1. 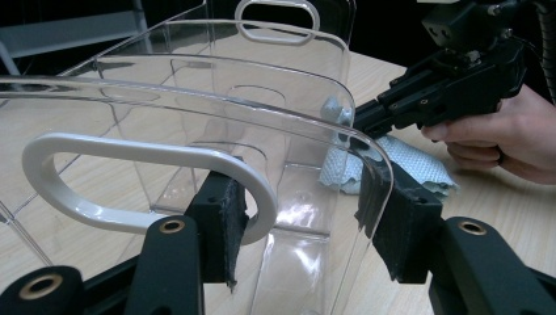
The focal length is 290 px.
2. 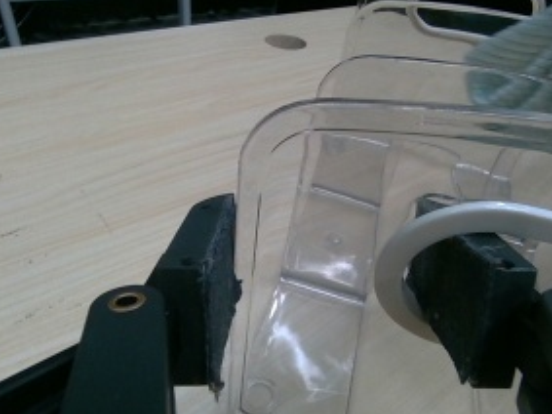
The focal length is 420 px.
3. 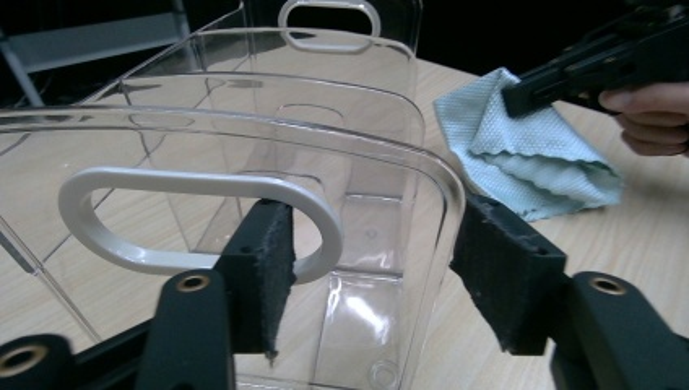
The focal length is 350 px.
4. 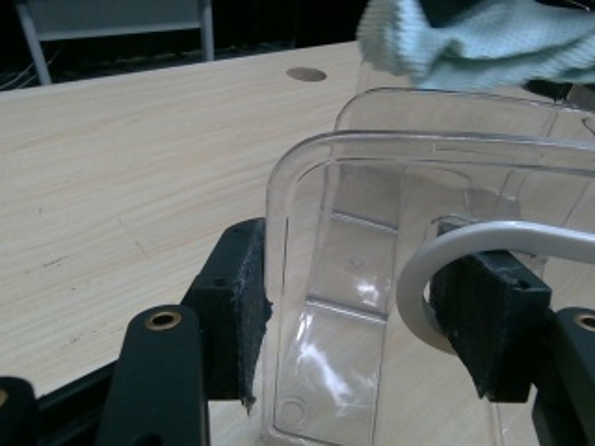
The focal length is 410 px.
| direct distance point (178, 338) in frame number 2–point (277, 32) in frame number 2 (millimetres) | 499 |
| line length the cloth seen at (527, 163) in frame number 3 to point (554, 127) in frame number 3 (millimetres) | 33 |
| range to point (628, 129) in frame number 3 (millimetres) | 277 |
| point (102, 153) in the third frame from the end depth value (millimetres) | 297 |
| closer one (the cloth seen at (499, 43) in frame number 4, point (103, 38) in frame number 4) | cloth seen at (499, 43) in frame number 4 |
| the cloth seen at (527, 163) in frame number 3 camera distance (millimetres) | 278 |
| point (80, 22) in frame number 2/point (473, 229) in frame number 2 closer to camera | point (473, 229) in frame number 2 |
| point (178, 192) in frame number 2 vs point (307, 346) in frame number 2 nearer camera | point (307, 346) in frame number 2 |
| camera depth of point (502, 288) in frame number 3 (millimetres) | 79 |
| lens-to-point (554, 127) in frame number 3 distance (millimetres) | 268 |
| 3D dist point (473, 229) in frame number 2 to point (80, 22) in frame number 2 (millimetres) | 2348 |
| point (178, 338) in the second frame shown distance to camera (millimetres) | 75 |
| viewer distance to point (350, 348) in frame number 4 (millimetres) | 205 |
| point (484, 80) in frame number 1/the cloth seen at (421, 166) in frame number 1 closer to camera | point (484, 80) in frame number 1 |
